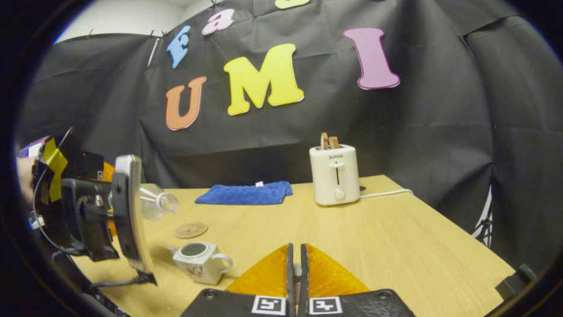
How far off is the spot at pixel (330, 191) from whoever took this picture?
Roughly 0.505 m.
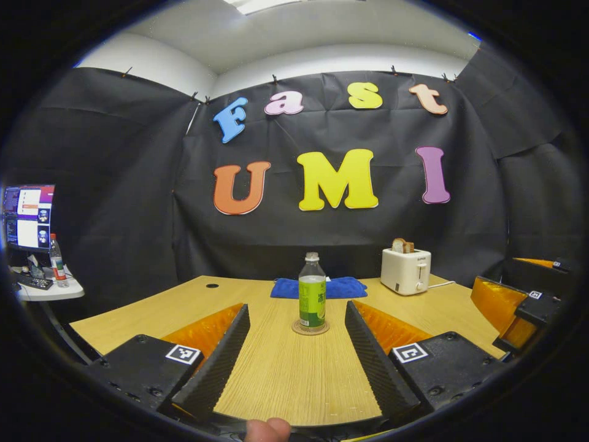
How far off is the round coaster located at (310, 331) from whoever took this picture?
Roughly 0.355 m.
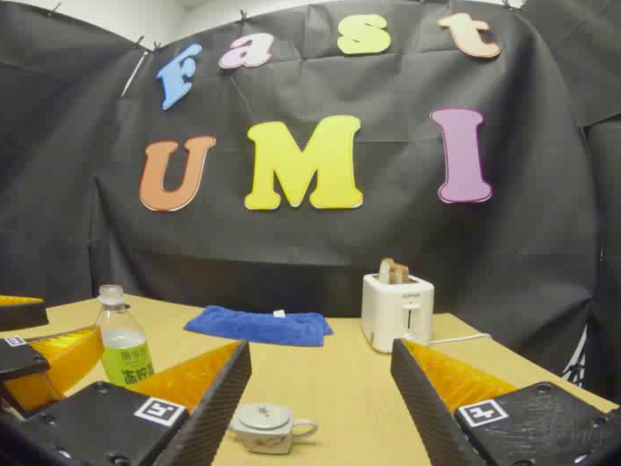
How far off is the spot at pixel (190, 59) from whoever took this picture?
Roughly 1.136 m.
